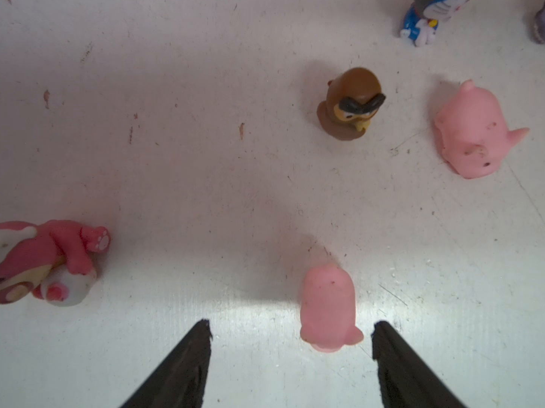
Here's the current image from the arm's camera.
What's the distance to the point at 110,348 from the camera position (inches)? -> 6.5 in.
Tell me how far into the scene the point at 223,347 sits, measured from the camera. (in inches) -> 6.3 in.
Does the point at 466,172 sit beyond the 10 in mark from the camera? Reply YES or NO. -> NO.
Which is closer to where the photo was taken from, the point at 352,366 or the point at 341,287? -> The point at 341,287.
Is the separation between the point at 210,102 and the camera under 3 in? Reply YES or NO. -> NO.
Does the point at 325,370 lie beyond 3 in of the camera? Reply YES or NO. -> YES.
